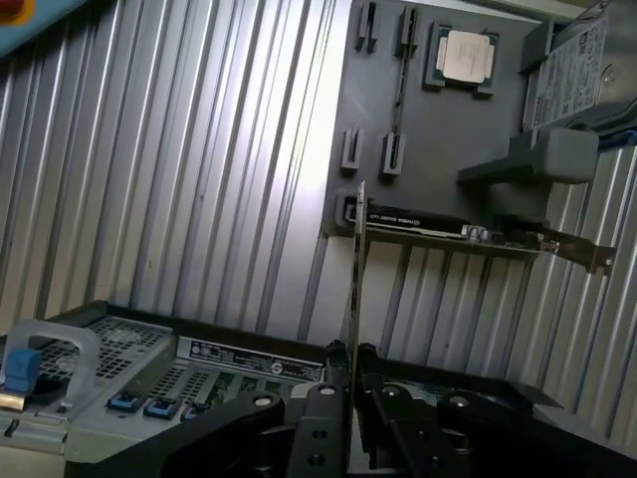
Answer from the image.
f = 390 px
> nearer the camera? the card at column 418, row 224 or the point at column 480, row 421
point at column 480, row 421
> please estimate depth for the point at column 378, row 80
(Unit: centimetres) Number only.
35
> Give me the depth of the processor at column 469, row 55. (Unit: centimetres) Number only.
34
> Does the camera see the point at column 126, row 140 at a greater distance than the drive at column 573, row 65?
yes
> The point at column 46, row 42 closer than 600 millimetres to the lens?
yes
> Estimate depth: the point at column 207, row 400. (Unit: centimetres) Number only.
28
